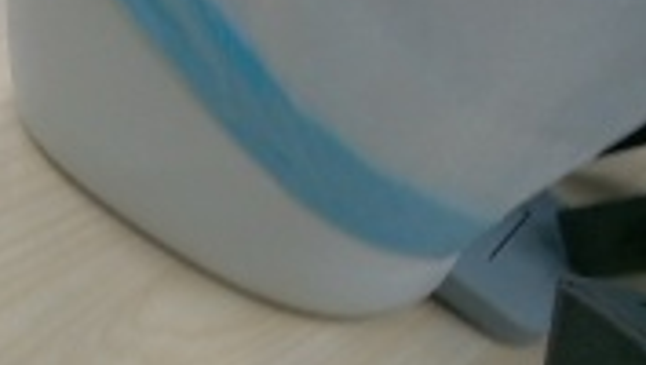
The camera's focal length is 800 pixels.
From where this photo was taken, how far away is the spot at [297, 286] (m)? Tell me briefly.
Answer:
Estimated at 0.233 m.
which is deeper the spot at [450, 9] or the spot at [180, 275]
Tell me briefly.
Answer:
The farther one is the spot at [180, 275].
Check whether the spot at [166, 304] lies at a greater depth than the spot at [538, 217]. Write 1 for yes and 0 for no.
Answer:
0
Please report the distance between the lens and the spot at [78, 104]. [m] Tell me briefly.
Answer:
The depth is 0.243 m.
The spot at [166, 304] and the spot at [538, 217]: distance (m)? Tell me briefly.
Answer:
It comes to 0.131 m.
